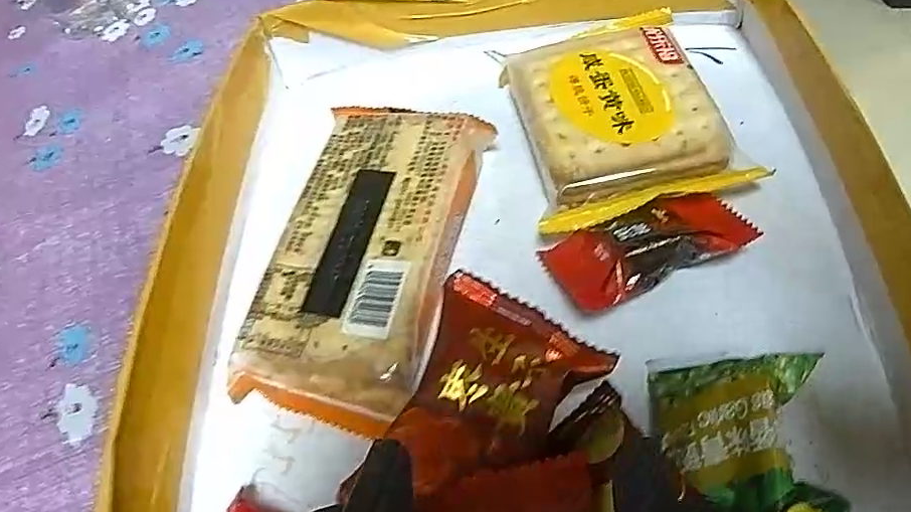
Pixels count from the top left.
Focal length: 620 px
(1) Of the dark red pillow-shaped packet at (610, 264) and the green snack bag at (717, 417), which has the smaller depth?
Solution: the green snack bag
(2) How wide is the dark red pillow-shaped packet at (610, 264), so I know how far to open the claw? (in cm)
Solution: 2.5 centimeters
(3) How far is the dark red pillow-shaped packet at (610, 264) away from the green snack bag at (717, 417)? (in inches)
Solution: 2.4 inches
